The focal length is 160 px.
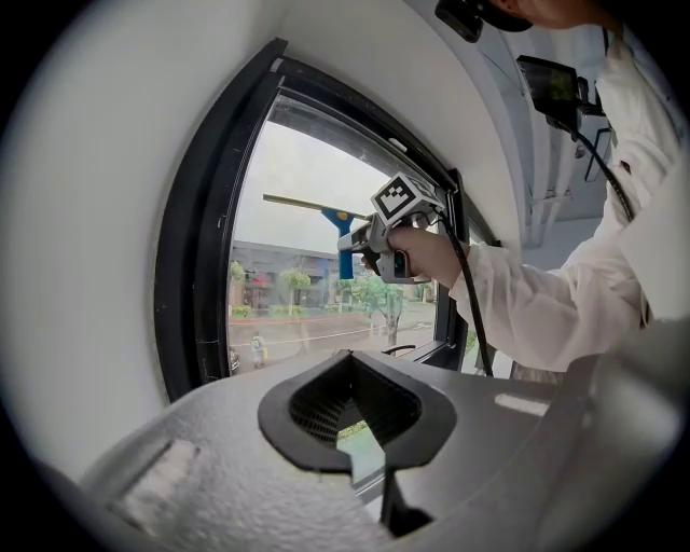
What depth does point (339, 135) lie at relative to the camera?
410 millimetres

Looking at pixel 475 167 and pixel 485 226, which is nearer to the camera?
pixel 475 167

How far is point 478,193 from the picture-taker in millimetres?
821

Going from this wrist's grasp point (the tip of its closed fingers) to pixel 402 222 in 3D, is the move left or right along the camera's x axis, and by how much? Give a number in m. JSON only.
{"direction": "right", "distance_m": 0.075}

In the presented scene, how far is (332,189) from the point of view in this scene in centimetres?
40.6

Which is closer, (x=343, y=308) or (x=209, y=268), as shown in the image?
(x=209, y=268)

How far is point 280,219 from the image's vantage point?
33.4 centimetres

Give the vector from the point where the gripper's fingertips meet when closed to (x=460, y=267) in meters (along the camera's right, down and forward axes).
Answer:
(0.148, -0.059, 0.089)

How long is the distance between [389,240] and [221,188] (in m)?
0.258

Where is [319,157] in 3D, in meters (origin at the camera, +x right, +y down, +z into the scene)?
(-0.075, -0.307, 0.381)

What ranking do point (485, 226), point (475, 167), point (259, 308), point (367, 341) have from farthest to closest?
point (485, 226), point (475, 167), point (367, 341), point (259, 308)

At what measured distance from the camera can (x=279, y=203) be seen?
331mm

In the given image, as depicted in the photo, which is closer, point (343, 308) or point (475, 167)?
point (343, 308)

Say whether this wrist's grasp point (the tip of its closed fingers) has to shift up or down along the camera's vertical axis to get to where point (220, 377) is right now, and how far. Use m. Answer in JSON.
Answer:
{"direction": "down", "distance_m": 0.100}

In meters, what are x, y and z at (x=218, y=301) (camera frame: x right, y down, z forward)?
(-0.176, 0.040, 0.186)

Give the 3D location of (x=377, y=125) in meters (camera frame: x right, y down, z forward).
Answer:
(0.085, -0.413, 0.362)

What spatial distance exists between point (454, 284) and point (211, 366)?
36.3 centimetres

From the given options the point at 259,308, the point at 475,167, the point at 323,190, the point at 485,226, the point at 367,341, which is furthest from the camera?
the point at 485,226

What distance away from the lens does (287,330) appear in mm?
342

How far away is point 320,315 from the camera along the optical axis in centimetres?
39.1

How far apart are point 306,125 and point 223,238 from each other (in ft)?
1.306

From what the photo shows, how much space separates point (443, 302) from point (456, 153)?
0.682 m

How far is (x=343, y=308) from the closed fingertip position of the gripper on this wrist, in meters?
0.321

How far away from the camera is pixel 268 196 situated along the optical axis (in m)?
0.315

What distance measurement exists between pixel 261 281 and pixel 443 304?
70.4 cm

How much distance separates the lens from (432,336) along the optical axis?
0.687m

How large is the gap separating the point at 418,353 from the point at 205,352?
0.624m
